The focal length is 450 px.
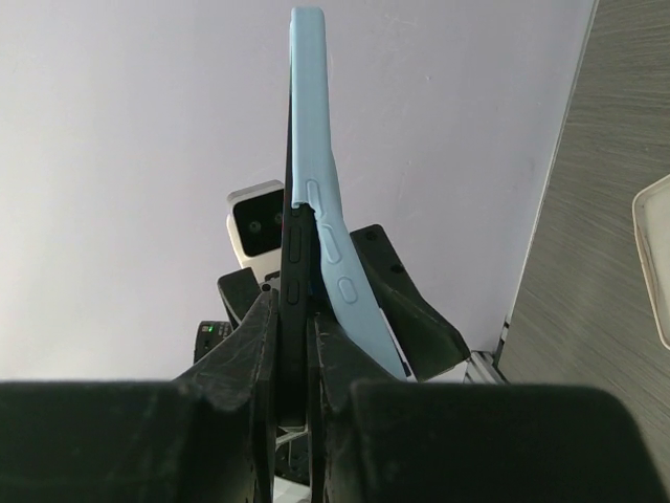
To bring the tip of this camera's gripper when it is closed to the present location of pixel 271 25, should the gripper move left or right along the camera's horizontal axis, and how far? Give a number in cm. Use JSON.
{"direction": "left", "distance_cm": 7.0}

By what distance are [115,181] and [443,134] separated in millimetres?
475

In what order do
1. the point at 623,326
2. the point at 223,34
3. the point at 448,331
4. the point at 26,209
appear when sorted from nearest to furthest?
the point at 448,331 < the point at 623,326 < the point at 223,34 < the point at 26,209

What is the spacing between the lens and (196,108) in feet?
1.995

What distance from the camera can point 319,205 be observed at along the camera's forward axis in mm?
131

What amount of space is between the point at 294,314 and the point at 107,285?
658mm

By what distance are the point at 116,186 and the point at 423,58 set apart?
465 mm

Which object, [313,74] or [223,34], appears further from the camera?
[223,34]

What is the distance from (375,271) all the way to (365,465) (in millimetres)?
233

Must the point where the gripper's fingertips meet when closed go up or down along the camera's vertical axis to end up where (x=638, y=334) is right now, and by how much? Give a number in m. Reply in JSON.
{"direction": "down", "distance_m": 0.063}

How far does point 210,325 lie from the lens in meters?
0.359

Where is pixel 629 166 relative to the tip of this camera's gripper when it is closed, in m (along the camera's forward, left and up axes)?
(0.329, -0.312, 0.104)

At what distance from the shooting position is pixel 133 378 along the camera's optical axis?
2.409ft

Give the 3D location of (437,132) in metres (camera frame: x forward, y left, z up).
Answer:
(0.660, -0.145, 0.170)

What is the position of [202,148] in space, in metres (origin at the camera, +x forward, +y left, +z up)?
(0.627, 0.187, 0.146)

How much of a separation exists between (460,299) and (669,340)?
35.2cm

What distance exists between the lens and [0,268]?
64.7cm

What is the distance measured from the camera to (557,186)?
23.36 inches

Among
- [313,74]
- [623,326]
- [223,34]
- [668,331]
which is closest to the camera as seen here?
[313,74]

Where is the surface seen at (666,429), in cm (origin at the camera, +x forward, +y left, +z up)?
(41.5, -29.0, -15.6)

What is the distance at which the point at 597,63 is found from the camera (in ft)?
1.765

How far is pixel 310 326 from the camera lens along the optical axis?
0.110 m

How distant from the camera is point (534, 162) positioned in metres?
0.689

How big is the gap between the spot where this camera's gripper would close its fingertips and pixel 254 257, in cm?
14.8

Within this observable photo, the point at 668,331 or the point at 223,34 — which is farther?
the point at 223,34

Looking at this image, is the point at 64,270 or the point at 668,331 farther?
the point at 64,270

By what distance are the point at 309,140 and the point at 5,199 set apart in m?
0.671
